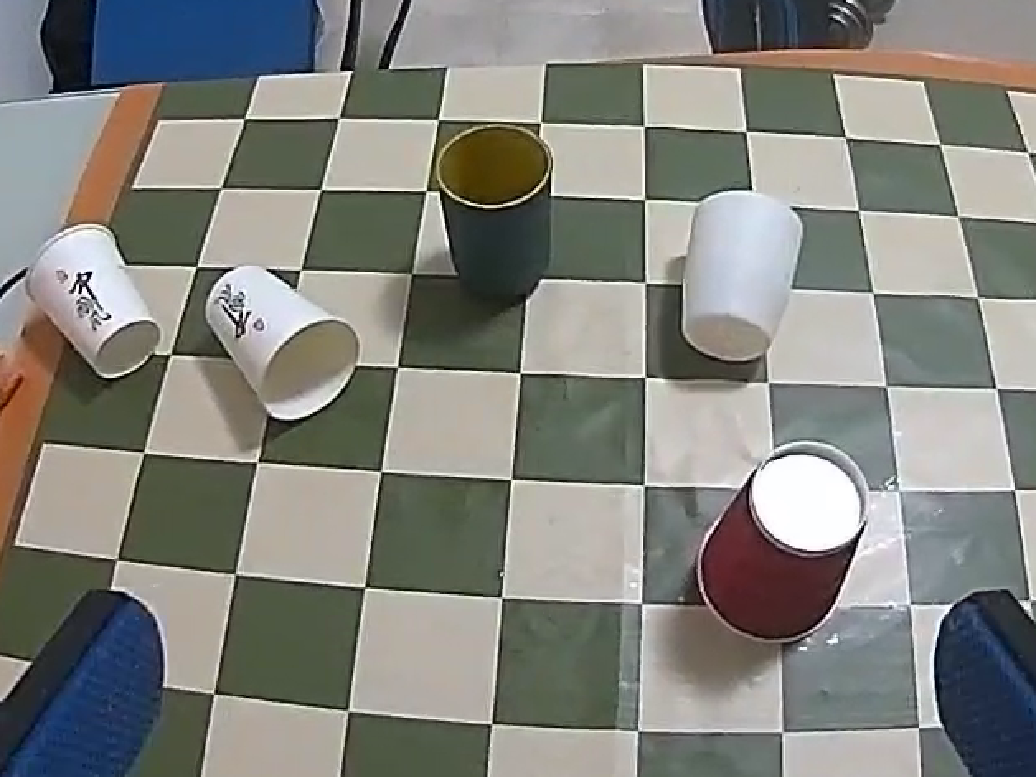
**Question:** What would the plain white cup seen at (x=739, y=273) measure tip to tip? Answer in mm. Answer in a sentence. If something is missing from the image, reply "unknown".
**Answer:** The length of the plain white cup seen at (x=739, y=273) is about 111 mm.

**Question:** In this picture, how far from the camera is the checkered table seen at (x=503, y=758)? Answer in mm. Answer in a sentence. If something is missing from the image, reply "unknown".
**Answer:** The checkered table seen at (x=503, y=758) is at a depth of 515 mm.

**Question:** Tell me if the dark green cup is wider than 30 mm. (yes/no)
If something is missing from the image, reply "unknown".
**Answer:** yes

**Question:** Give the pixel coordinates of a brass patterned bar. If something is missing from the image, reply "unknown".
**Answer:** unknown

